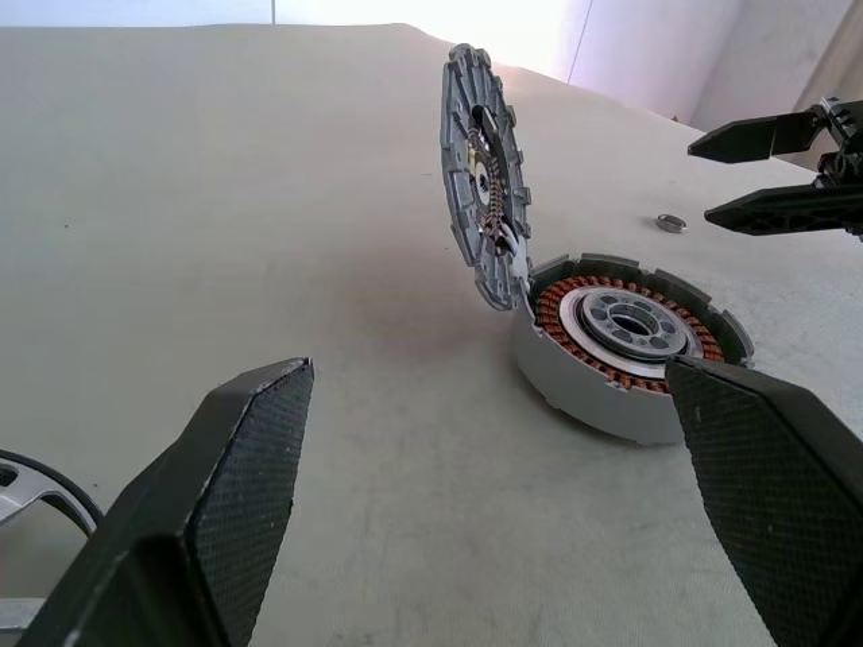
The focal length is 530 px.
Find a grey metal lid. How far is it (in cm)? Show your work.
Location: (480, 155)
Opposite edges: (466, 45), (504, 309)
Size in the image = √((504 − 466)² + (309 − 45)²) = 267 px
Physical size ≈ 9.0 cm
Depth = focal length × physical size ÷ size in the image = 530 × 9.0 ÷ 267 = 17.9 cm
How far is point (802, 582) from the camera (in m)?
0.066
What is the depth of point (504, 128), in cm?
21.2
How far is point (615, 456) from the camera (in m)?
0.195
